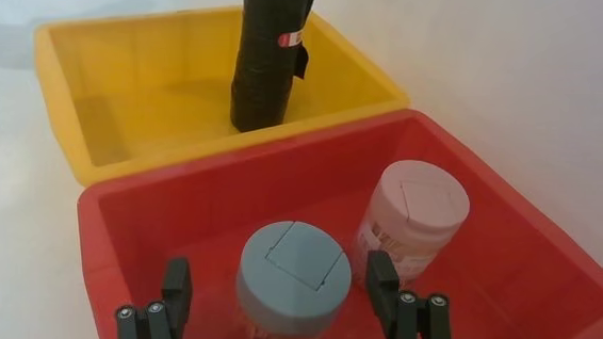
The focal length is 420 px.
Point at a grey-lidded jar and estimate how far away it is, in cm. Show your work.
Location: (295, 274)
Edge pixels: (236, 288), (349, 284)
Size in pixels = sqrt((349 - 236)^2 + (288 - 284)^2) = 113 px
Actual size ≈ 4.9 cm
Depth = focal length * actual size / size in pixels = 420 * 4.9 / 113 = 18.2 cm
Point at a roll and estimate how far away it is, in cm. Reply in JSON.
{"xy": [273, 23], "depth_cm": 29.5}
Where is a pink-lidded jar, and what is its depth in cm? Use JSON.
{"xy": [412, 215], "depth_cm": 21.4}
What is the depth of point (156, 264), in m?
0.265
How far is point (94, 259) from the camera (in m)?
0.190
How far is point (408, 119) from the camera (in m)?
0.295
